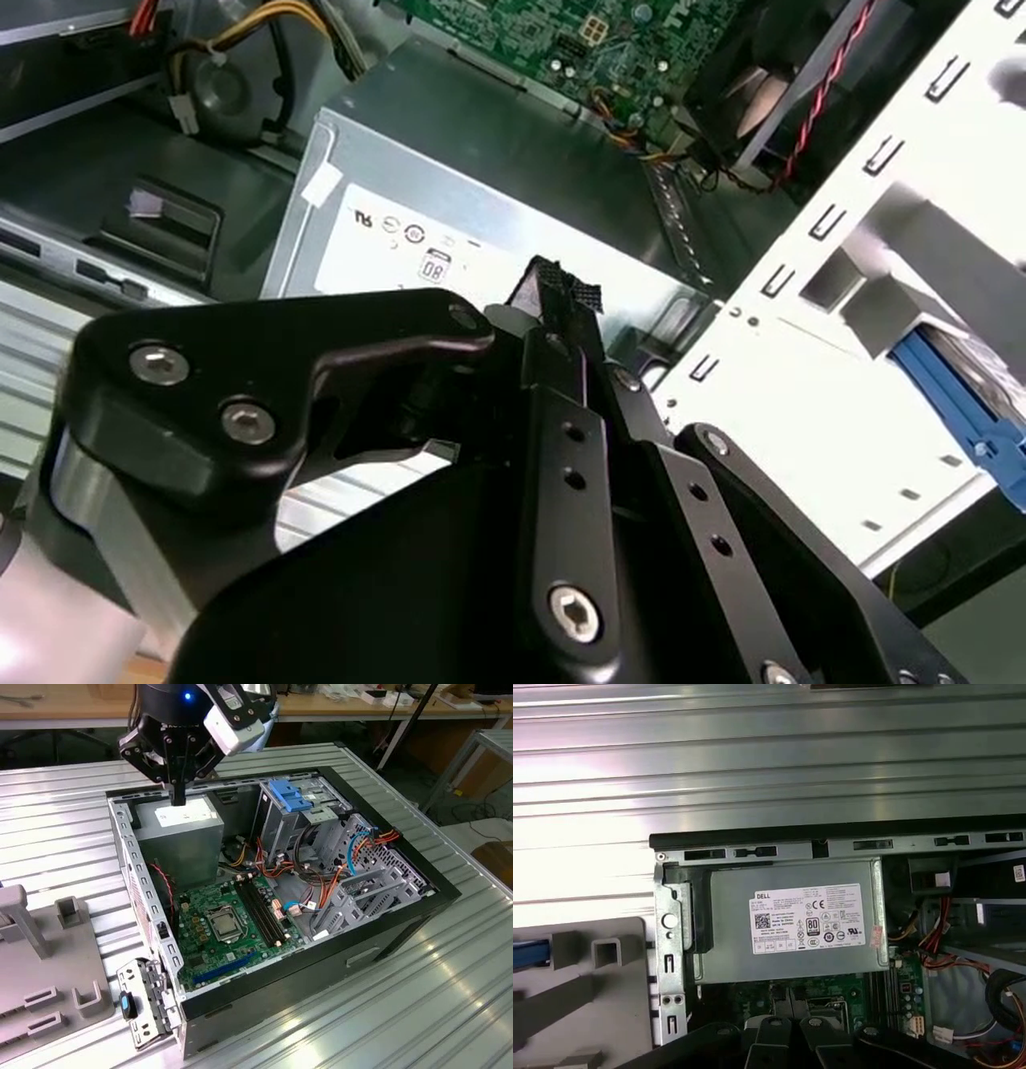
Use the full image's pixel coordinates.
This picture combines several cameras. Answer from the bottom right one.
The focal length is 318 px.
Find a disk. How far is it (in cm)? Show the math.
Location: (530, 953)
Endpoints: (529, 941), (532, 967)
Size in pixels = √((532 - 529)² + (967 - 941)²) = 26 px
Physical size ≈ 2.6 cm
Distance from the camera = focal length · physical size / size in pixels = 318 · 2.6 / 26 = 31.8 cm
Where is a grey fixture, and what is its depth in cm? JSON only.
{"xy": [618, 997], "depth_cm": 35.8}
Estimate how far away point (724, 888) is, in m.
0.21
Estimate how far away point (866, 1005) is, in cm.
35.1
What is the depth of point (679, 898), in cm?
20.2
